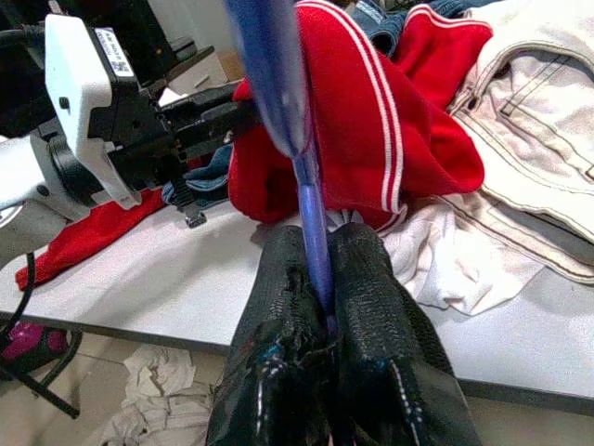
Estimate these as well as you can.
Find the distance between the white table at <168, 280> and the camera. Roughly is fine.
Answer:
0.36 metres
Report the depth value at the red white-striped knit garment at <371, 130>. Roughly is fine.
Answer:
0.19 metres
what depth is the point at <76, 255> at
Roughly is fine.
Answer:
0.46 metres
